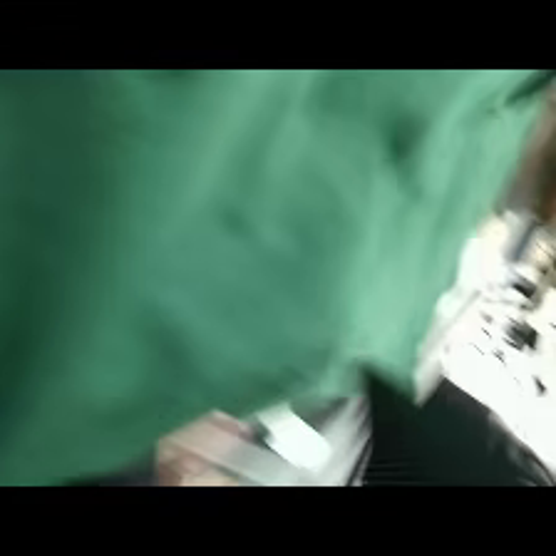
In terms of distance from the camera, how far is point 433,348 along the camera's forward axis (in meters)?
0.606

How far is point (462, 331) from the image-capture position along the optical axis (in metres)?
0.637

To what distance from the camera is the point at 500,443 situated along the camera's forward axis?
0.549 m

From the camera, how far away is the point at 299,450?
39.2 centimetres

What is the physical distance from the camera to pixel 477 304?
673mm
